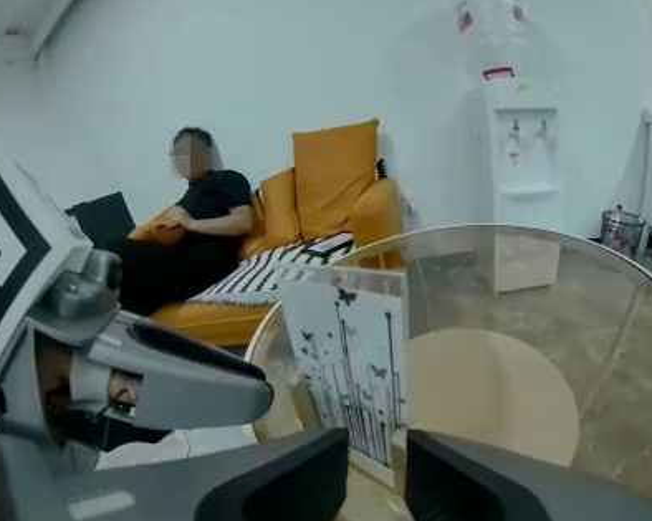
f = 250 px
Q1. Find the orange sofa and give the pixel.
A1. (336,172)

Q2. Which has more distance from the camera: pixel (573,333) or pixel (164,199)?
A2. Pixel (164,199)

